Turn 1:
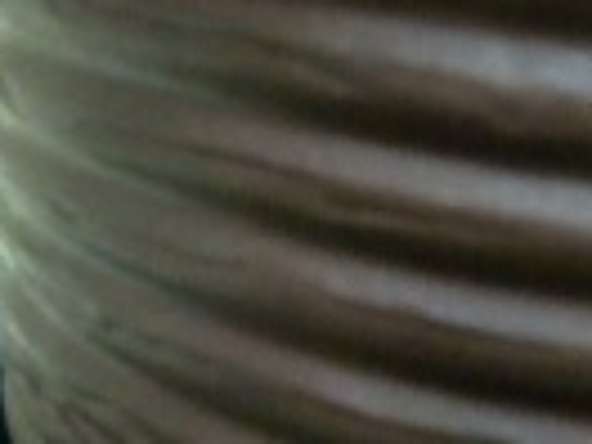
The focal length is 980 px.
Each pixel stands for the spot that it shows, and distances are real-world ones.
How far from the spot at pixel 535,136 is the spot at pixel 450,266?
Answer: 0.3 inches.
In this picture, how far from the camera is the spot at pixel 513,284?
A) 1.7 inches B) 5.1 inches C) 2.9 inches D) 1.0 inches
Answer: A
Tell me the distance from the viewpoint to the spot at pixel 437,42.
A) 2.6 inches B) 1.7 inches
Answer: B
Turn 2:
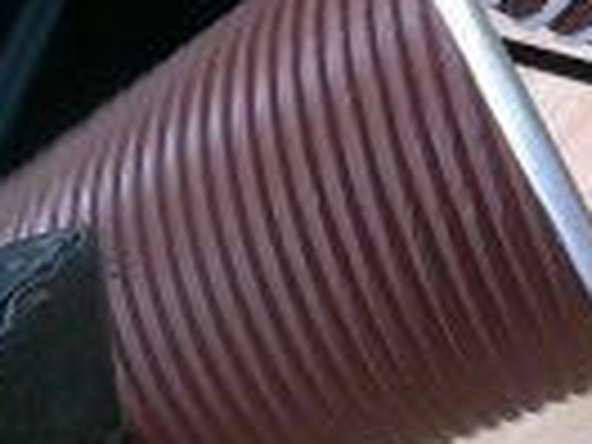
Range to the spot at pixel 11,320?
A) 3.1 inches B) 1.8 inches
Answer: A
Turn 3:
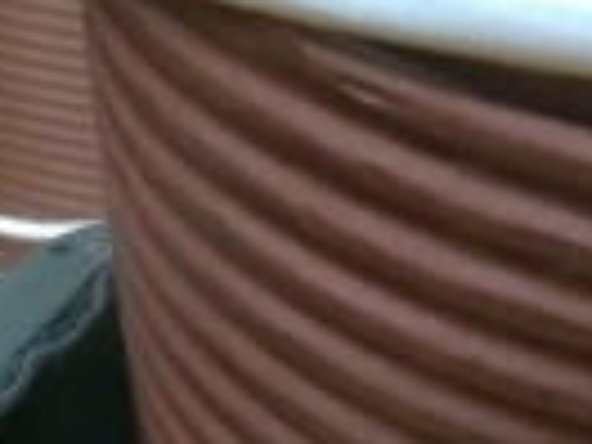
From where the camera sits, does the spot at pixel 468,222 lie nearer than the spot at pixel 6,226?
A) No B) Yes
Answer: B
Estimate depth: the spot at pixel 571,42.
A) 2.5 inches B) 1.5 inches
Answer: B
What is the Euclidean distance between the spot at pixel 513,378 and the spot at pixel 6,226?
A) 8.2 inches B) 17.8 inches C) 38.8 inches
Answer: A
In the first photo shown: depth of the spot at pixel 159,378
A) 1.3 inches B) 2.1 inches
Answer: B
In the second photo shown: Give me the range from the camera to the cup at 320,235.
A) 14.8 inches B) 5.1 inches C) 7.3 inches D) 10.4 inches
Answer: B
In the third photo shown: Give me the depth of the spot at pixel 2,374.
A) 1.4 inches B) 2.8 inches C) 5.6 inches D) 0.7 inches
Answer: B
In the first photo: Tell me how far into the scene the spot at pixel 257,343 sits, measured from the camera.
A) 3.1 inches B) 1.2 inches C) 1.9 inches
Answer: C
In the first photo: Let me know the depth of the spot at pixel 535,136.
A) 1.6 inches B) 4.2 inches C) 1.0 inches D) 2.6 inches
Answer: A
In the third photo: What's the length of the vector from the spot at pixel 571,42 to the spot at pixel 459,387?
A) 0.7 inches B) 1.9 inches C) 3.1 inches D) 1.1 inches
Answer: A
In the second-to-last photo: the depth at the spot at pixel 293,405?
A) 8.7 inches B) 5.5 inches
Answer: B
